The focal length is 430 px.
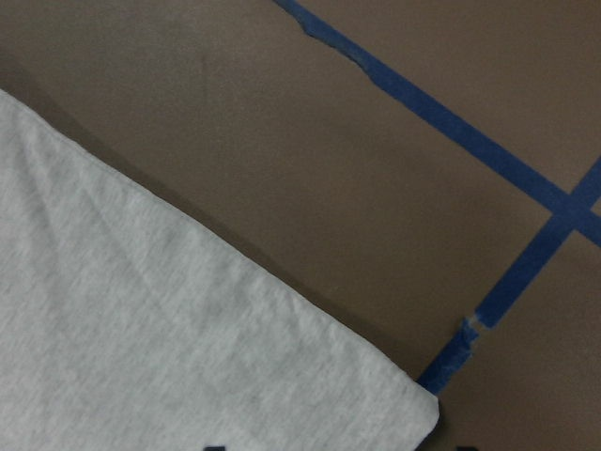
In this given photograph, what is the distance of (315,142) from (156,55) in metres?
0.093

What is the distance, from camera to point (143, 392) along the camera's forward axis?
0.665 ft

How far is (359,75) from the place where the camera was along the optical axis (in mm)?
200

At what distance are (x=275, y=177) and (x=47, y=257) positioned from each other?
0.122 m

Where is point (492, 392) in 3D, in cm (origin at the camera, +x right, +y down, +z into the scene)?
(7.9, 7.0, 18.0)

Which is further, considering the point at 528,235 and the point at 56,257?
the point at 56,257

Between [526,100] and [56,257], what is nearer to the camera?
[526,100]

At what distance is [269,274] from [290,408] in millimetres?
59

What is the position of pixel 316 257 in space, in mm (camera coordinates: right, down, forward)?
(7, 15, 197)

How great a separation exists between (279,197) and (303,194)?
0.012 meters

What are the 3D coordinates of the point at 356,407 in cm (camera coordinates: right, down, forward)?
(2.3, 7.8, 18.5)

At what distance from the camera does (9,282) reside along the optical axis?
0.219 m

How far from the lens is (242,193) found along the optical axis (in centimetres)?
20.4

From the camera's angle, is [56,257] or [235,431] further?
[56,257]

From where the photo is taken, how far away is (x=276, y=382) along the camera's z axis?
0.194 meters

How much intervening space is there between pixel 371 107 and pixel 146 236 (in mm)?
122

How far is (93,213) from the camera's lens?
0.706ft

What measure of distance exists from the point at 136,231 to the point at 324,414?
0.122 metres

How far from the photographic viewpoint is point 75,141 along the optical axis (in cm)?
22.0

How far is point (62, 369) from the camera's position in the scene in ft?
0.688

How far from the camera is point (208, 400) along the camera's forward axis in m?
0.198
